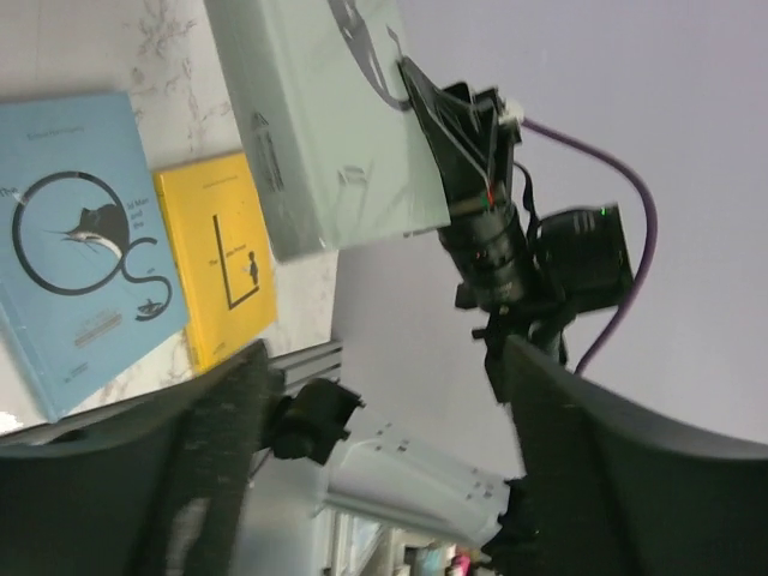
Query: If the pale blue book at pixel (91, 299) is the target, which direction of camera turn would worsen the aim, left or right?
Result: right
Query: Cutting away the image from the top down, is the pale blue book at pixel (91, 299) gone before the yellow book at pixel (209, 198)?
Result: no
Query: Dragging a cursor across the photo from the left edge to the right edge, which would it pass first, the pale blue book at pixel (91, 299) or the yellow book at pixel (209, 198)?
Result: the pale blue book
